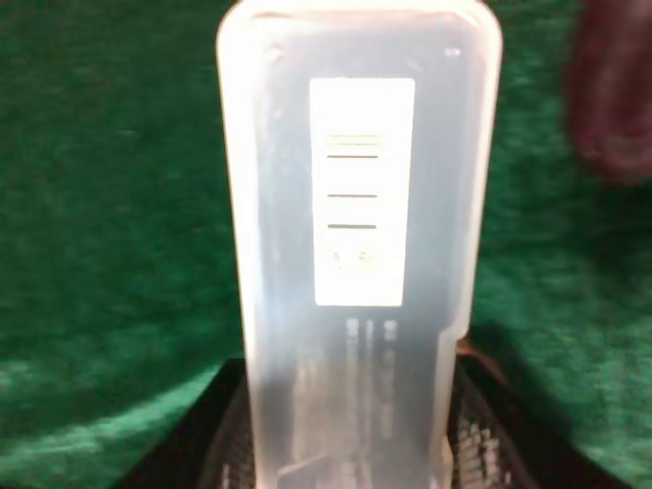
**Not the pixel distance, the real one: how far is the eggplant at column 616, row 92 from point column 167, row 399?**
Straight line: 244 mm.

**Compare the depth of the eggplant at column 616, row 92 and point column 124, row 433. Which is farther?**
That would be point column 124, row 433.

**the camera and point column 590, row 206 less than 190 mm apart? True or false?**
False

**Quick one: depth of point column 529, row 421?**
About 95 mm.

